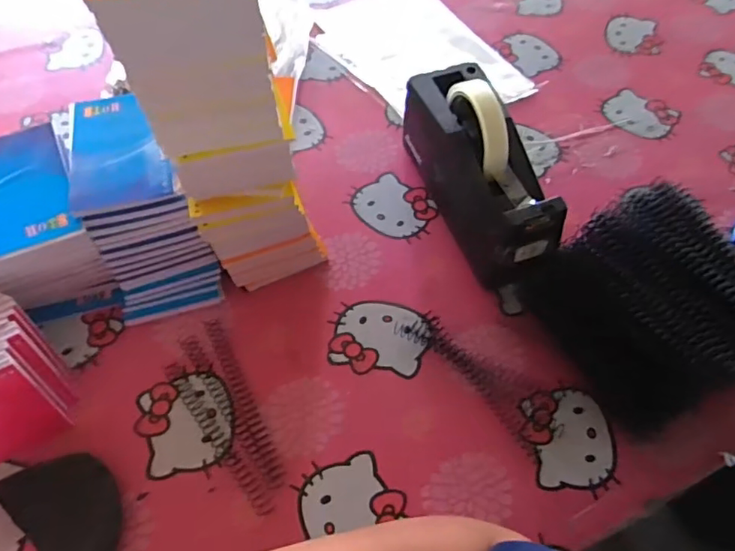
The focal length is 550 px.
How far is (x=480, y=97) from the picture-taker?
462mm

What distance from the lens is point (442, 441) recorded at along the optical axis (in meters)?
0.433

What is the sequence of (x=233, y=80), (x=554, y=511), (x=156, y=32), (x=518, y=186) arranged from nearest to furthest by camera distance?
1. (x=156, y=32)
2. (x=233, y=80)
3. (x=554, y=511)
4. (x=518, y=186)

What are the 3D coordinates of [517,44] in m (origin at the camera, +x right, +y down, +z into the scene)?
(0.192, -0.295, 0.690)

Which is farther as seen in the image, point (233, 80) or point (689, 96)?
point (689, 96)

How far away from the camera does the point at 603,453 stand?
1.395 feet

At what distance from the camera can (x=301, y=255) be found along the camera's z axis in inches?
19.30

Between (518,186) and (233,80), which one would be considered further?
(518,186)

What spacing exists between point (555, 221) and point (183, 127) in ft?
0.963

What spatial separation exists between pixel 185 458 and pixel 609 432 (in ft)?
1.096

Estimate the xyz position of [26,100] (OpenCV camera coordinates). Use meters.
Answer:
(-0.388, -0.200, 0.644)

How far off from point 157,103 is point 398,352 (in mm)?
266

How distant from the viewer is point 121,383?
460mm

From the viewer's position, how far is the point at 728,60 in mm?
679

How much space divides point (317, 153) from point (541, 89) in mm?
278

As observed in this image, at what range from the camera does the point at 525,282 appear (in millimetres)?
488

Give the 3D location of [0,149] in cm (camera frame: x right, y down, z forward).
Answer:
(-31.6, -10.9, 48.7)

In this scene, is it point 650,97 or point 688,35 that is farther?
point 688,35

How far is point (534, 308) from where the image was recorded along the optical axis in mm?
479

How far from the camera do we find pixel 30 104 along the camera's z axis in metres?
0.641

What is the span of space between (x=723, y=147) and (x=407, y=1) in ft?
1.422

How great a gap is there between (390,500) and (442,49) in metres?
0.530

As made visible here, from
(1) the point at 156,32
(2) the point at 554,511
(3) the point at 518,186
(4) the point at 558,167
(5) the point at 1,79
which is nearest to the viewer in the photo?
(1) the point at 156,32
